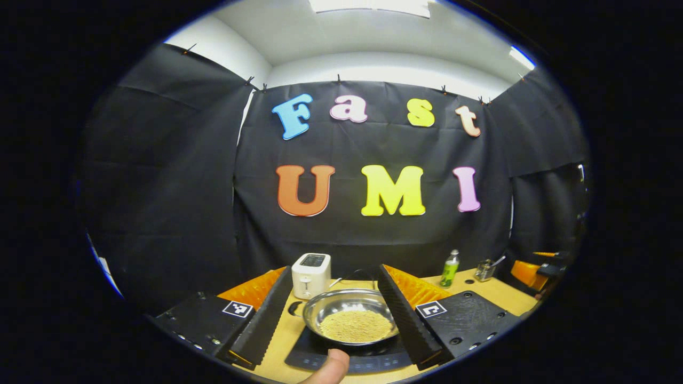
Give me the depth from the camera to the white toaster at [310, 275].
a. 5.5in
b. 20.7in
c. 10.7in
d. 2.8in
b. 20.7in

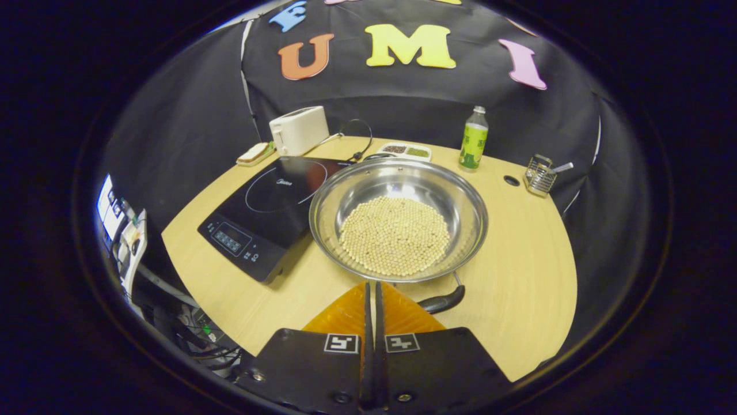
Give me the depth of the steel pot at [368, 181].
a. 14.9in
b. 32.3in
a. 14.9in

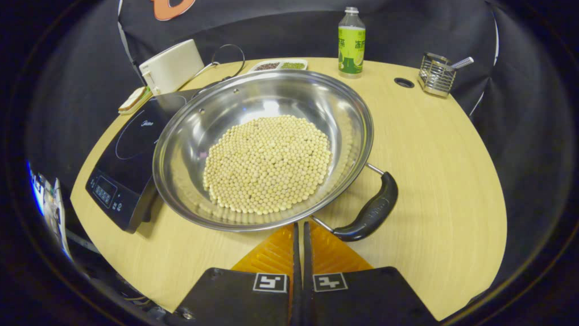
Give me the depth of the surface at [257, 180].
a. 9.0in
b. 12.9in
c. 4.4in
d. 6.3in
a. 9.0in

